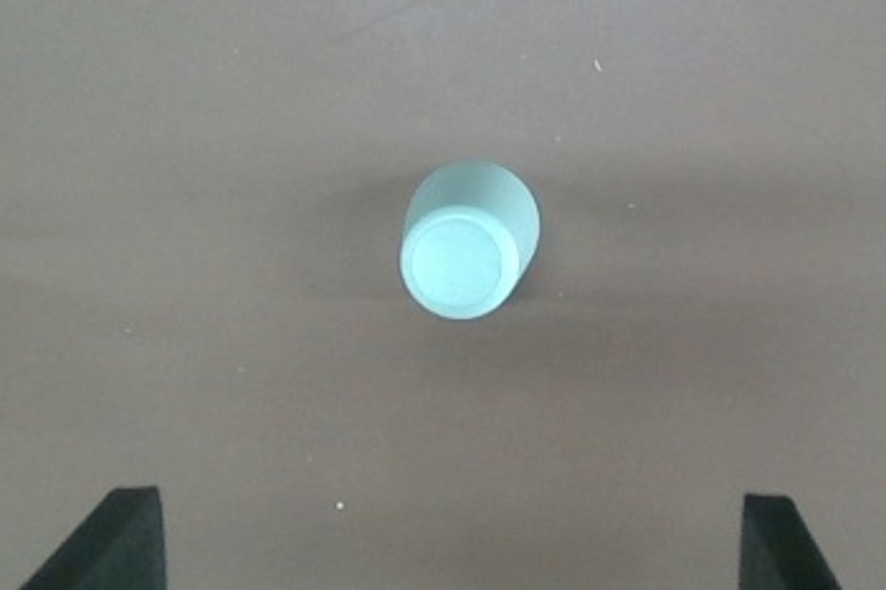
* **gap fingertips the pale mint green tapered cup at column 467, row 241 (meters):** 0.303
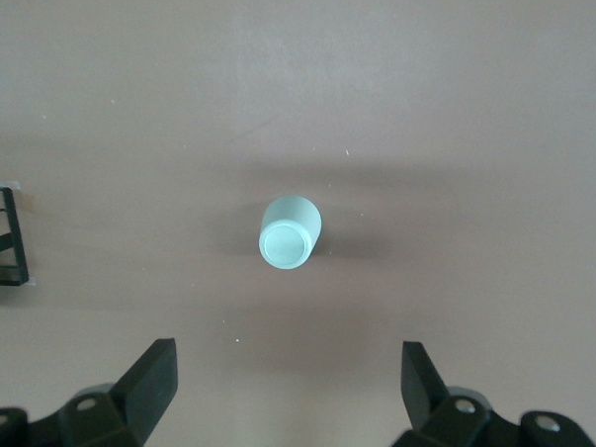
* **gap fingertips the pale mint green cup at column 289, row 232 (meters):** 0.243
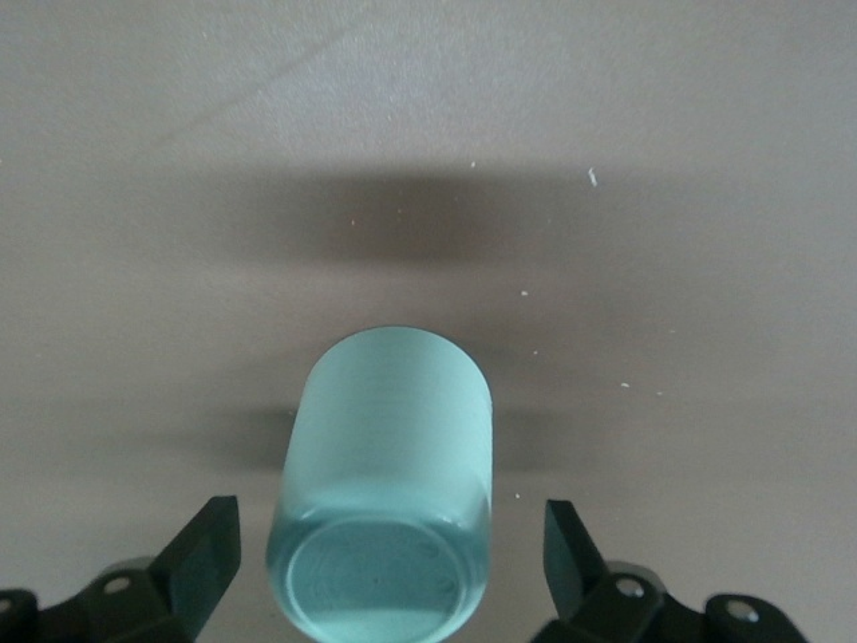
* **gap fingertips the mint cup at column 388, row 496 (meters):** 0.051
